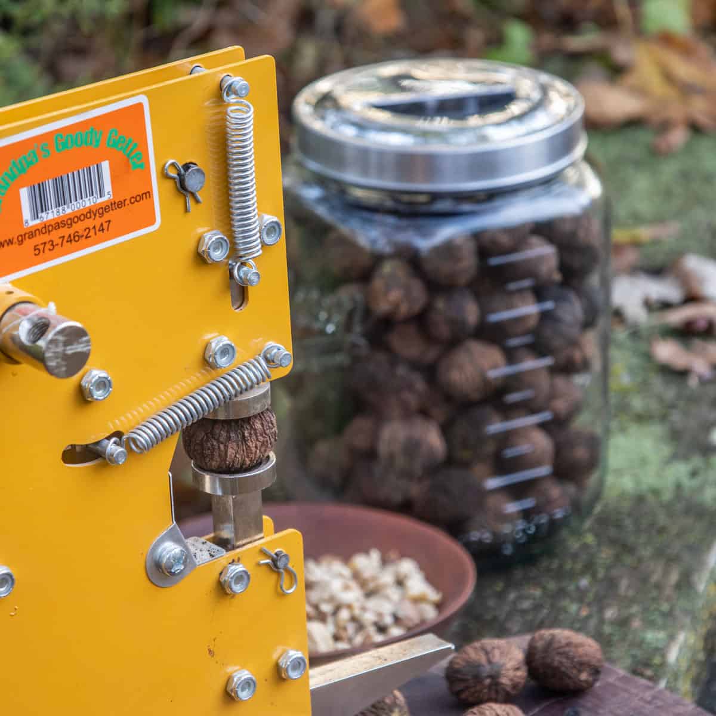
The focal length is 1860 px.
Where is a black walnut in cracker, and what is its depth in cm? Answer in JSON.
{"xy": [230, 441], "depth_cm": 66.5}
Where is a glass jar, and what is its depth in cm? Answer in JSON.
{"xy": [448, 298], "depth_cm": 90.9}
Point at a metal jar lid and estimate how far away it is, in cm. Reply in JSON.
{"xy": [439, 125], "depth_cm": 90.0}
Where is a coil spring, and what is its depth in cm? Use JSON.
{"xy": [242, 180], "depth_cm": 63.0}
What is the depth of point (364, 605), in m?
0.91
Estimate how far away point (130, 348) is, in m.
0.62
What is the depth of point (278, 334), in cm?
66.2
